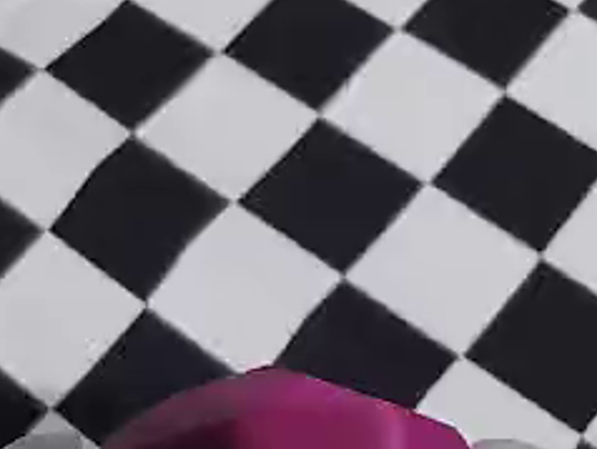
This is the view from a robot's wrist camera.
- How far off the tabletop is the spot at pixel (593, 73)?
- Its height is 0.0 cm.
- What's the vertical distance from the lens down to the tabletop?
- It's 17.4 cm up.
